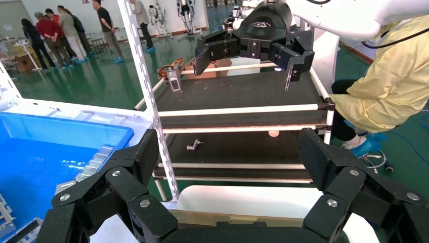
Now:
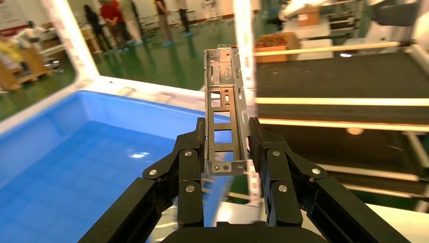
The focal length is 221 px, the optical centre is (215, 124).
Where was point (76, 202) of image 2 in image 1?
out of view
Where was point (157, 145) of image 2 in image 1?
[70, 152]
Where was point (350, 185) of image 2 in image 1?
[264, 178]
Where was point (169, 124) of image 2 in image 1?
[81, 135]
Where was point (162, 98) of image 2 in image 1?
[81, 116]
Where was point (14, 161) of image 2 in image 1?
out of view
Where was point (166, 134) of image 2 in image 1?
[80, 143]
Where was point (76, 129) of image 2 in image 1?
out of view
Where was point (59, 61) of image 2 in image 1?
out of view
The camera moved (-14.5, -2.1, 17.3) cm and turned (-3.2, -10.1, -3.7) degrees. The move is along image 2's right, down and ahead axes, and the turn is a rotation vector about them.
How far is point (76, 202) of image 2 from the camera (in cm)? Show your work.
Match in image 1: out of view, so can't triangulate
Estimated depth ≈ 31.7 cm
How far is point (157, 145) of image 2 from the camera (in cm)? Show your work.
Match in image 1: (70, 152)
Lens distortion: small
Without the rotation = (70, 152) rotated by (3.2, 10.1, 3.7) degrees = (120, 130)
Parallax in x = 120 − 157 = -37 px
Pixels from centre = 120 − 215 = -95 px
Depth = (focal length × move right − pixels from centre × move ahead) ÷ parallax = (221 × (-14.5) − (-95) × 17.3) ÷ (-37) = (-3204.5 − (-1643.5)) ÷ (-37) = -1561 ÷ (-37) = 42.2 cm
